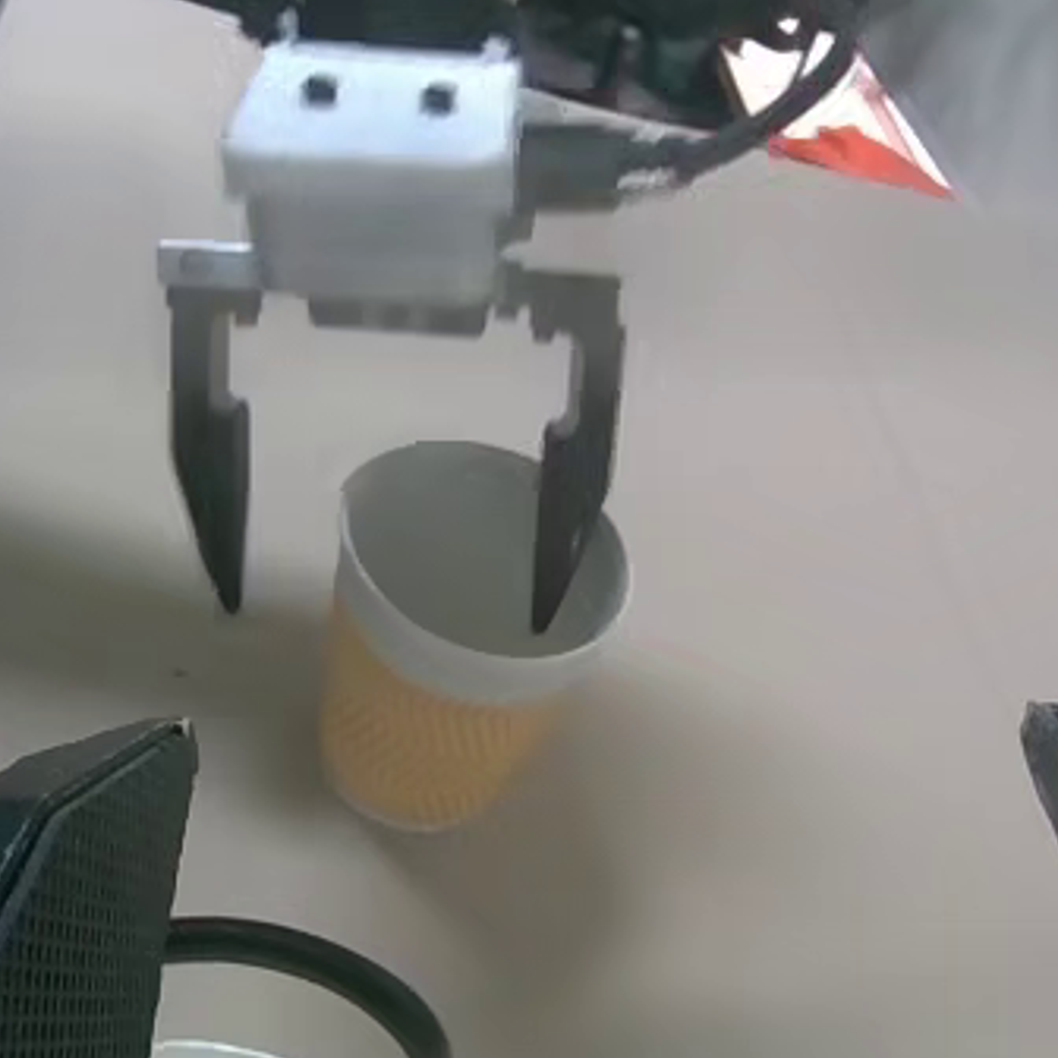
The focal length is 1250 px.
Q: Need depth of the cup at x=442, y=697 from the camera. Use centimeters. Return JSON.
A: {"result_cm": 28.8}
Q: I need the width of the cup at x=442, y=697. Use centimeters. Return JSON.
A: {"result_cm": 6.3}
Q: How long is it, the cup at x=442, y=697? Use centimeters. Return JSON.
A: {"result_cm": 9.8}
